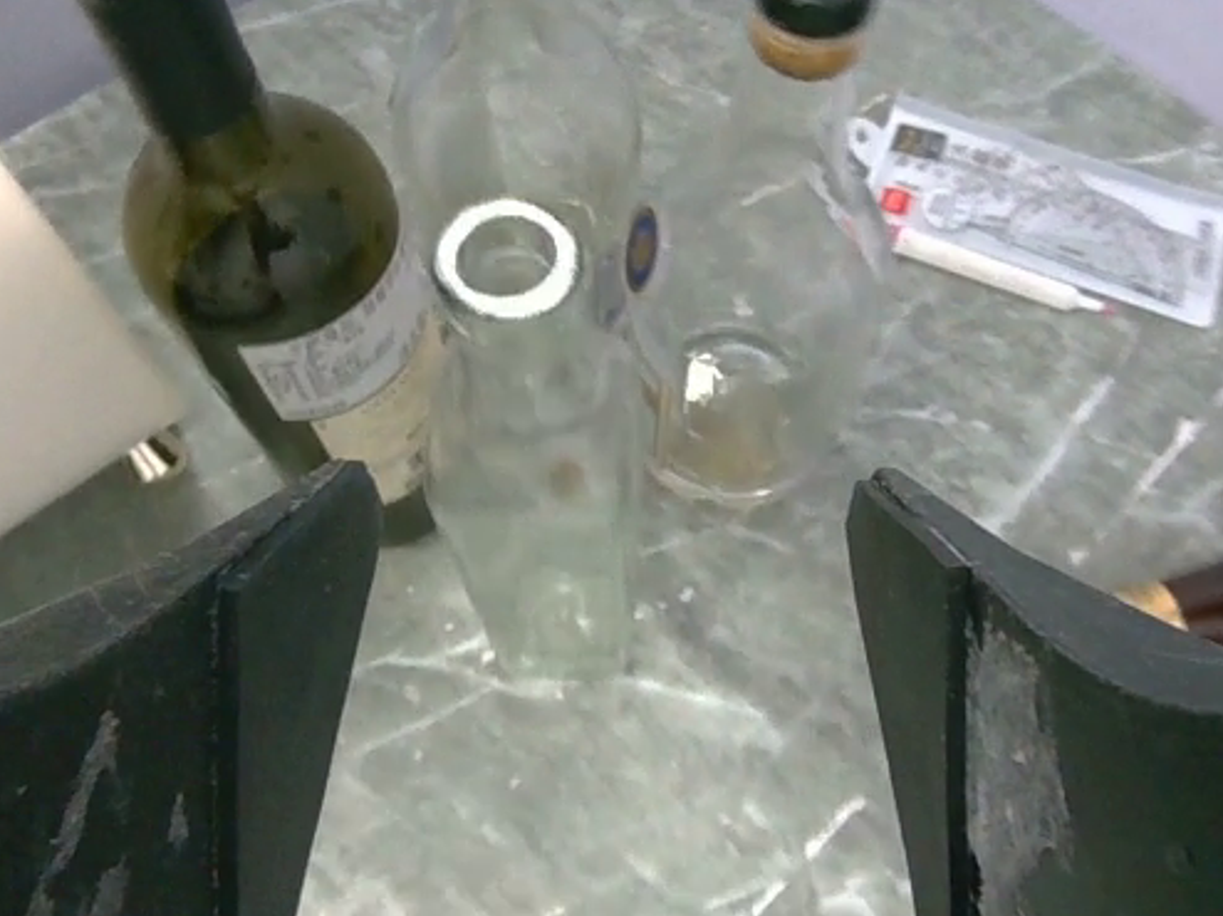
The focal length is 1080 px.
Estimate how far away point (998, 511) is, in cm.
45.8
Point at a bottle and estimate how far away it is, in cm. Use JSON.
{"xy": [280, 276], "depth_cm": 27.8}
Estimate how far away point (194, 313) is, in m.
0.28
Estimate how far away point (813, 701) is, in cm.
41.8
